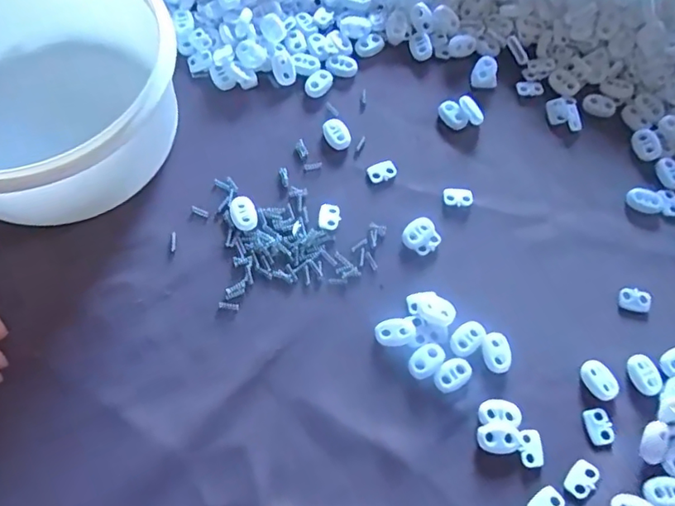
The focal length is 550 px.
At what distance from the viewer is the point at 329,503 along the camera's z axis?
0.279 metres

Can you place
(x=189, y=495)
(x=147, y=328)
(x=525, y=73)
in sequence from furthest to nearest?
(x=525, y=73) > (x=147, y=328) > (x=189, y=495)

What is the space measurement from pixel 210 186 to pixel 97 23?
0.139 m

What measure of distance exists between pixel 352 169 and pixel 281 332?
11.9 centimetres

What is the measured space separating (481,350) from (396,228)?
0.293 feet

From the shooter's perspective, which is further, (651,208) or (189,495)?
(651,208)

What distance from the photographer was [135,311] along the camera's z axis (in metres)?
0.315

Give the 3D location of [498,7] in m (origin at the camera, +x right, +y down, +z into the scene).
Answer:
(0.118, -0.179, 0.398)

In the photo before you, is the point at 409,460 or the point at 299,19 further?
the point at 299,19

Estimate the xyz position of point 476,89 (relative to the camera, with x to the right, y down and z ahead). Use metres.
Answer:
(0.098, -0.115, 0.384)

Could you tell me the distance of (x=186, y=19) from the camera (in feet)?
1.267

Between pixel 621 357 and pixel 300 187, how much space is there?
217 mm

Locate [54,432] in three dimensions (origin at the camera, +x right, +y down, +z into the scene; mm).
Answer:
(-150, 95, 288)

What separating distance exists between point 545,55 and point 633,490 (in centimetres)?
28.7

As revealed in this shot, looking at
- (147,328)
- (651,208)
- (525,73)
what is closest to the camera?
(147,328)

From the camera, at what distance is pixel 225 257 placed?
1.090 ft

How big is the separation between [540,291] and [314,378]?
0.475 feet

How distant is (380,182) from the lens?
35.6 cm

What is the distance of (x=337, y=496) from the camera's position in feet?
0.920

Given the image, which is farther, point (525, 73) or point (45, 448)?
point (525, 73)

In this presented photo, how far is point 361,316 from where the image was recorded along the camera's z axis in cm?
32.0

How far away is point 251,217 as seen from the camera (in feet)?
1.107

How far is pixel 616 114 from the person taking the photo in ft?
1.243
